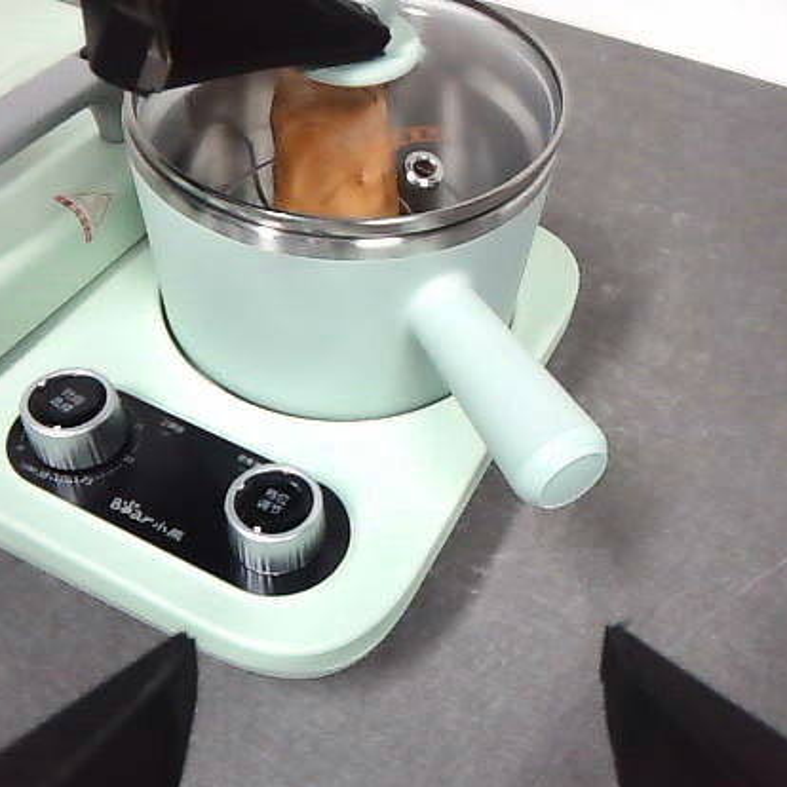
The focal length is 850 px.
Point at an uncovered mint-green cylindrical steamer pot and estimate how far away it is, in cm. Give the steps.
Pixel: (324, 318)
Edges: (162, 292), (528, 247)
Span in the image = √((528 − 162)² + (292 − 247)²) = 369 px
Actual span ≈ 13.9 cm
Distance = focal length × actual span ÷ span in the image = 850 × 13.9 ÷ 369 = 32.0 cm
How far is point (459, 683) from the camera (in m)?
0.331
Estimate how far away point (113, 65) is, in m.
0.278
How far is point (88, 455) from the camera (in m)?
0.306
